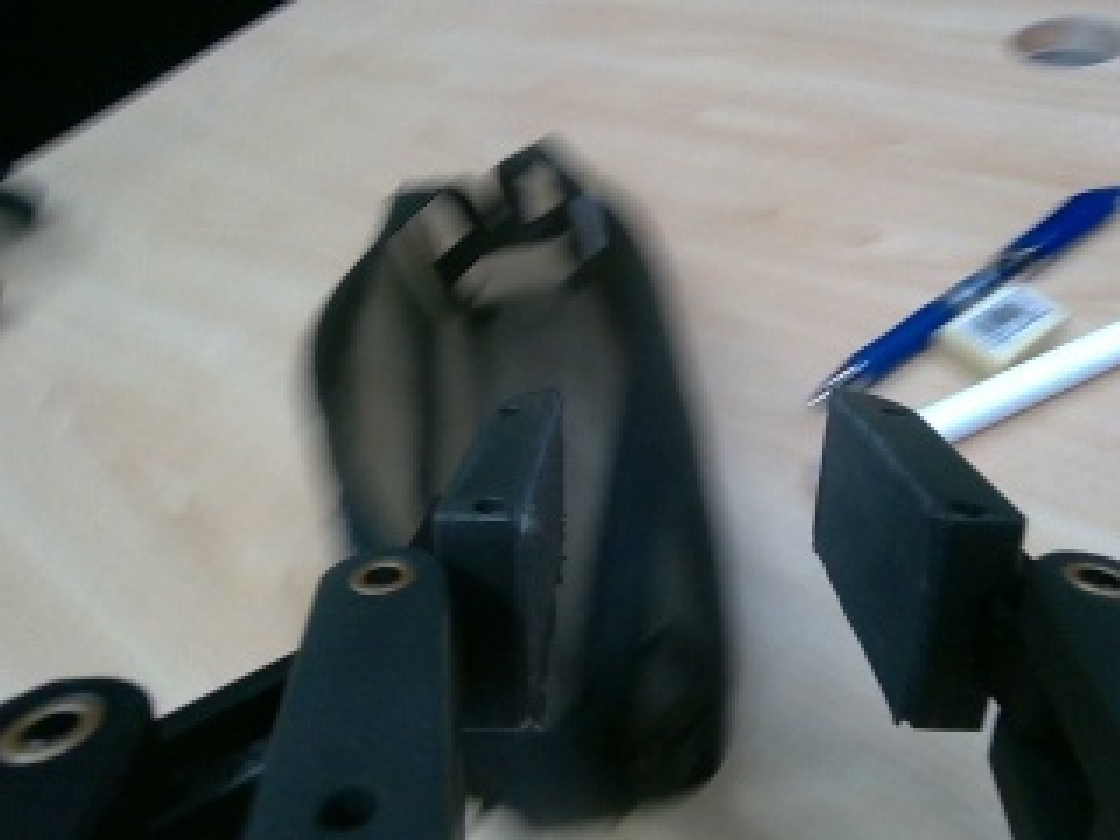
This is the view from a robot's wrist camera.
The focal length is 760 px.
From where this photo was taken, how far away is the small labelled eraser, in cm? -> 23
How big is the small labelled eraser along its longest side, in cm? -> 3
